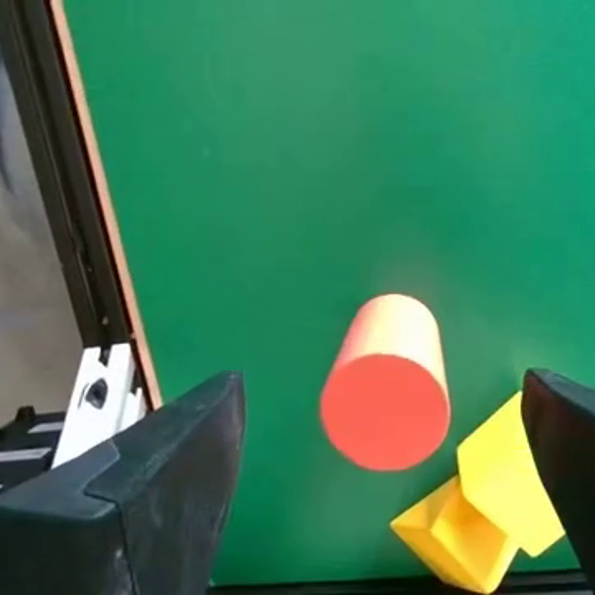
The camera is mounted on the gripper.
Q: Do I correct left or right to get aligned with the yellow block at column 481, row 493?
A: The yellow block at column 481, row 493? right.
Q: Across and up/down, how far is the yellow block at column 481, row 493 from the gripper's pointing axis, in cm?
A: Shift 3.0 cm right and 5.2 cm down.
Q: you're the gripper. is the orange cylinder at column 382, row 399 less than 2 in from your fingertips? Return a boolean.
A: True
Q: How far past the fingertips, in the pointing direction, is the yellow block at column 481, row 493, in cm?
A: 3.1 cm or so.
